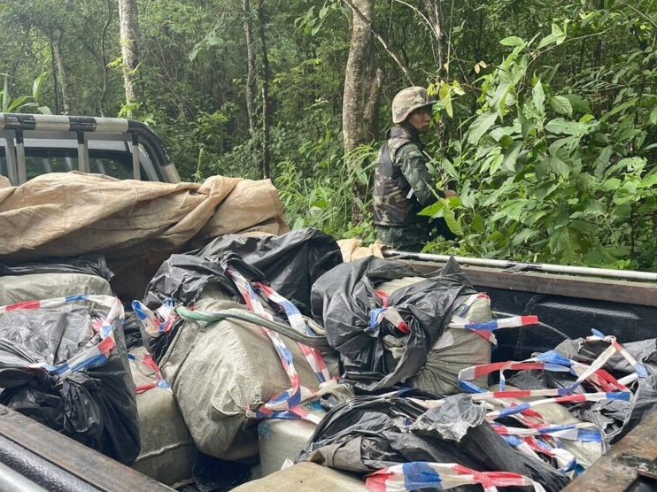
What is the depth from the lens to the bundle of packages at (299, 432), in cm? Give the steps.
Edge pixels: (258, 452), (353, 393)
True size across the line of sight ≈ 31.0 cm
Size in pixels = √((353 − 258)² + (452 − 393)²) = 112 px
Focal length ≈ 720 px
Distance from the camera = focal length × true size ÷ size in pixels = 720 × 31.0 ÷ 112 = 199.3 cm
